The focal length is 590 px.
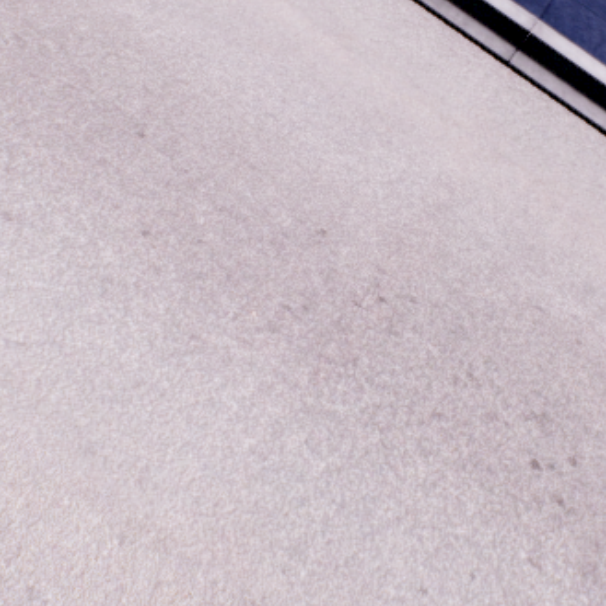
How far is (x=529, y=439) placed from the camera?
3552mm

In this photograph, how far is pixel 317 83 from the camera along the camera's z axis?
4.48m

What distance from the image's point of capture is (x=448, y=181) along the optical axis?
442 cm

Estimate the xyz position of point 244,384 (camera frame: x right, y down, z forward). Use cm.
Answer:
(-27, 37, 317)

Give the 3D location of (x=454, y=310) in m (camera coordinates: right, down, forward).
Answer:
(1.00, 0.03, 3.83)

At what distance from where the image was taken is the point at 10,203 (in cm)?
323

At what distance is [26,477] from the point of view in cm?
272

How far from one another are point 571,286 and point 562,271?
13 centimetres

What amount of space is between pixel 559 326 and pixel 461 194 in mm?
1209

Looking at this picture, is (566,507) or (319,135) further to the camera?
(319,135)

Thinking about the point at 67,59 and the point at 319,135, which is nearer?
the point at 67,59

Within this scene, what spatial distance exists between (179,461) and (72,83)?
2399 millimetres

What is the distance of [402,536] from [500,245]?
218 centimetres

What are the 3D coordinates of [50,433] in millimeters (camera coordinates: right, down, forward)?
(-1049, 515, 2814)

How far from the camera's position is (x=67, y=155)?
3465 millimetres

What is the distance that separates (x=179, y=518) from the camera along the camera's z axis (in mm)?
2818

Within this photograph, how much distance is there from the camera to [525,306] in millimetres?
4051

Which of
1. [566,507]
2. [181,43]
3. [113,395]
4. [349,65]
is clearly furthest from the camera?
[349,65]

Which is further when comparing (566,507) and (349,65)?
(349,65)

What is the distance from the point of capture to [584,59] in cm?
565

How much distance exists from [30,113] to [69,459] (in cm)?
200

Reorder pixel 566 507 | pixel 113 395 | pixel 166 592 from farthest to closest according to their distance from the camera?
1. pixel 566 507
2. pixel 113 395
3. pixel 166 592

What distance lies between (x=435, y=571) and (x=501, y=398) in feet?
3.50
